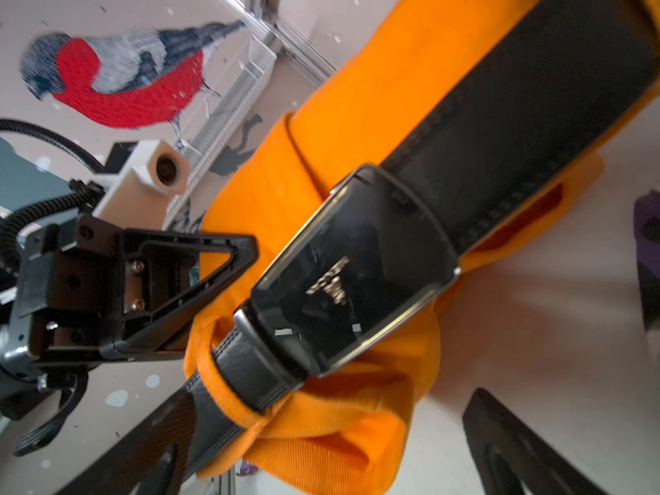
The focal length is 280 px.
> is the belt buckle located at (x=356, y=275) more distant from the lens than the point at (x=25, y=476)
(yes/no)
no
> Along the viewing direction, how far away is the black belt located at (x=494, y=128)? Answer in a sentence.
The depth is 0.079 m.
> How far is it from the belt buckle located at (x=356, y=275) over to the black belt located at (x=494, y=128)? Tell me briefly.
Estimated: 0.057 m.
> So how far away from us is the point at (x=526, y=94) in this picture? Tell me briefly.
Roughly 0.075 m.
